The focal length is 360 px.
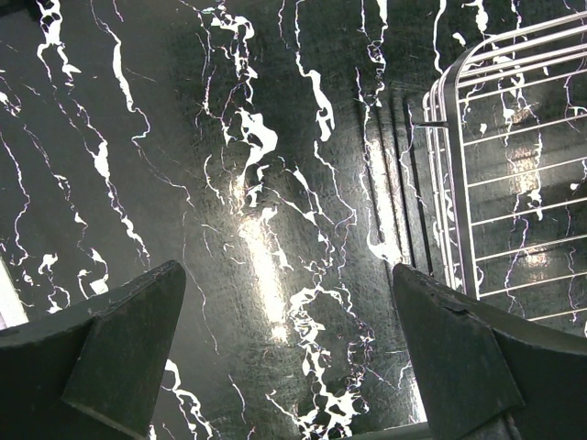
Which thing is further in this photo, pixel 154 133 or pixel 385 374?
pixel 385 374

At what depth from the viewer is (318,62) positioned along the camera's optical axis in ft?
0.87

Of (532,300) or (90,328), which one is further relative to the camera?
(532,300)

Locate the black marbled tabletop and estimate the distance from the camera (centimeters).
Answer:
[229,137], 27.6 centimeters

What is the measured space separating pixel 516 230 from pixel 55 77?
15.05 inches

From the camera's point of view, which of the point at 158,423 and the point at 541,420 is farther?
the point at 158,423

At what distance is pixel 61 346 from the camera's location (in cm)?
6.9

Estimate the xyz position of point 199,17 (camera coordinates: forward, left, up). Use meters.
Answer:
(0.257, 0.069, 0.149)

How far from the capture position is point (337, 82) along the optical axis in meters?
0.27

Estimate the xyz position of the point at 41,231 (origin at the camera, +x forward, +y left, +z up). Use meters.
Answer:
(0.293, 0.210, -0.007)

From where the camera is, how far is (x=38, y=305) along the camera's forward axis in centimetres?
30.8

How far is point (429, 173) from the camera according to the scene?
28.2cm

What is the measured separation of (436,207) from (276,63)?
0.550 feet

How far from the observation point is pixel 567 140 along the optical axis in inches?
10.86

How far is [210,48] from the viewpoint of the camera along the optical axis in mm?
262

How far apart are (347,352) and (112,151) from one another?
0.849 ft

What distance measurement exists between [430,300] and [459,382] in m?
0.03

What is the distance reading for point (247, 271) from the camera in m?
0.30
